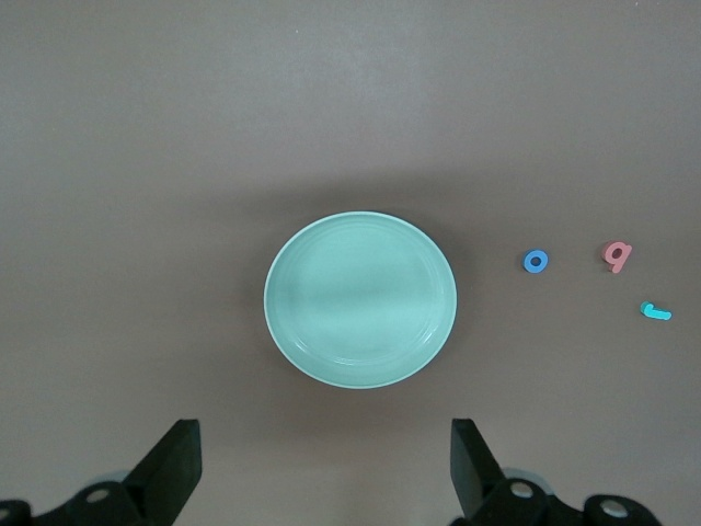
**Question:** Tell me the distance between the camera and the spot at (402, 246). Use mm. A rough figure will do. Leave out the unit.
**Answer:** 436

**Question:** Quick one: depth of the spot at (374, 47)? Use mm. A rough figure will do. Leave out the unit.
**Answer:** 384

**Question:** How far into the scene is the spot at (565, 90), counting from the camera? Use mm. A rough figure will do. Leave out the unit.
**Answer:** 397

